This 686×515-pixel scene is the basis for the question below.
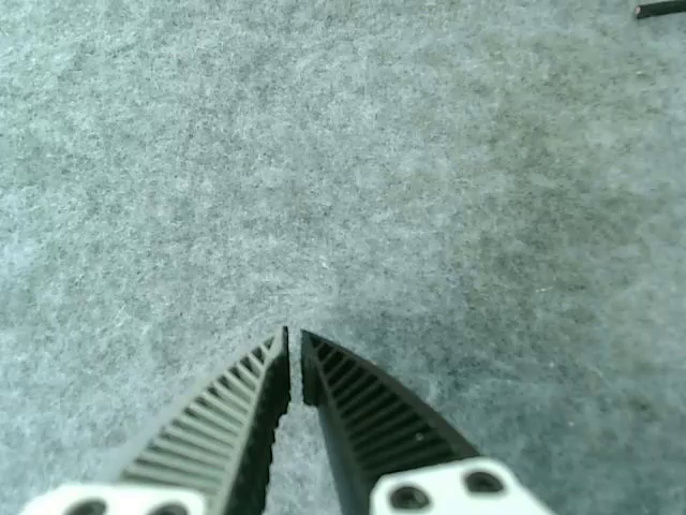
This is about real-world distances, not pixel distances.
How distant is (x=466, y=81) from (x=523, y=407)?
0.096 metres

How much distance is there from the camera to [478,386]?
0.458 ft

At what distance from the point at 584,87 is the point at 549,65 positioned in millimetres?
12

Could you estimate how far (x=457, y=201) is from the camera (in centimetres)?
14.6

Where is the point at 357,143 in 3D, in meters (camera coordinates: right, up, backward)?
(0.008, 0.034, -0.151)

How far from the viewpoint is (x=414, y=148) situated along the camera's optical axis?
0.486ft

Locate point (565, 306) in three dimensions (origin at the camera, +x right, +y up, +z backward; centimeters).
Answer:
(6.6, -1.5, -13.9)

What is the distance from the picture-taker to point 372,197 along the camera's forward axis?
0.148 meters

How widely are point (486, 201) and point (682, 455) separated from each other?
86 millimetres

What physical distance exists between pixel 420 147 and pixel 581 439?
3.69 inches

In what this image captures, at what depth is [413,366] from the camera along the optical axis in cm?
14.3

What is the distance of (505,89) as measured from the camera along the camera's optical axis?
0.480 ft

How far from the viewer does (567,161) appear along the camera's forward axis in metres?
0.143

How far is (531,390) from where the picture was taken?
0.137 meters

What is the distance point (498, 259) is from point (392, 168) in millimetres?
41

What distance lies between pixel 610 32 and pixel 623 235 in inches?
2.33

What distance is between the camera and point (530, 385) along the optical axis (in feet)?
0.451

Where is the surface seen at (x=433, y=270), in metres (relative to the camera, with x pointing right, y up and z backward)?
(0.030, -0.005, -0.145)
